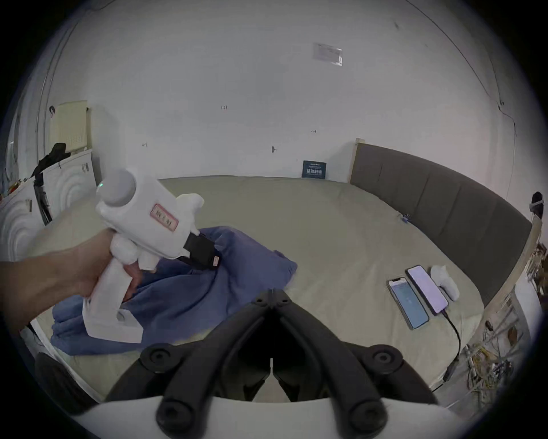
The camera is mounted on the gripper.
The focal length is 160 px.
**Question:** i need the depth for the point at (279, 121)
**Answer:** Looks like 36.9in.

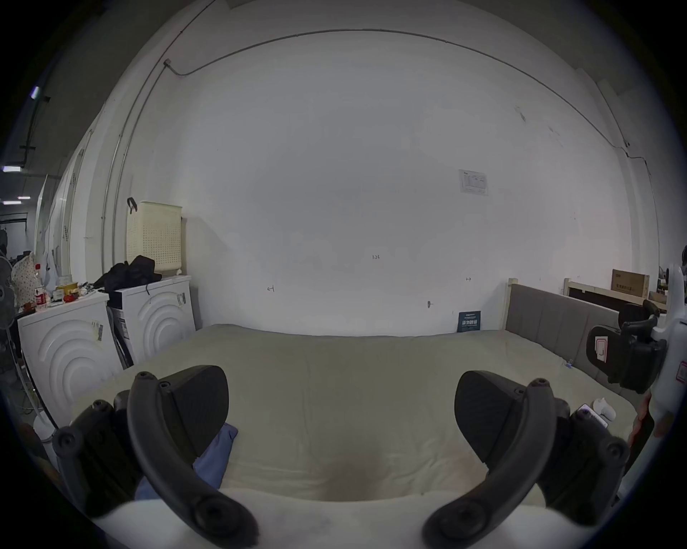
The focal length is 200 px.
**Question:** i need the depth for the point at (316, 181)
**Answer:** Looks like 43.8in.

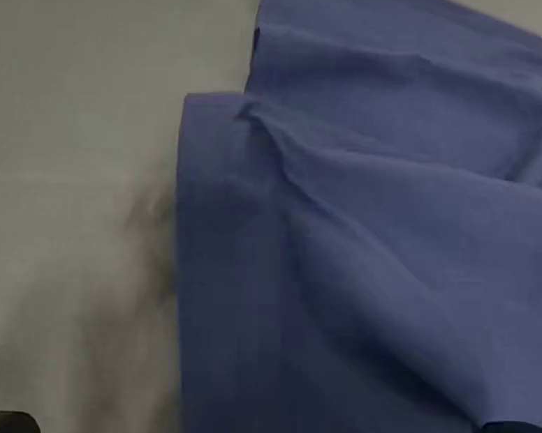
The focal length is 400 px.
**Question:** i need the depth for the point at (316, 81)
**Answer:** Looks like 7.7in.

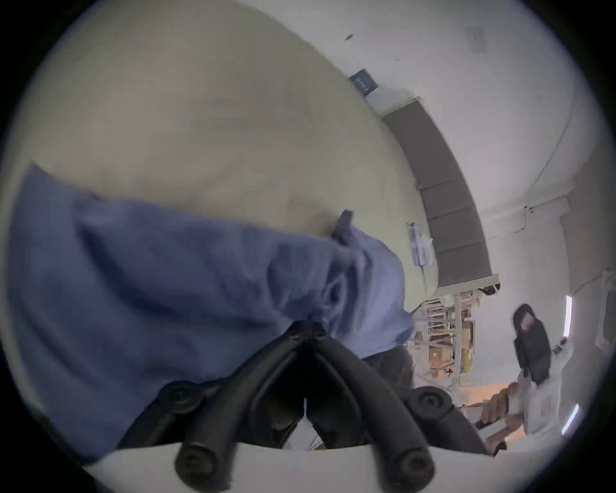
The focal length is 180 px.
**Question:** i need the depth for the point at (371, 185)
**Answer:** Looks like 13.9in.

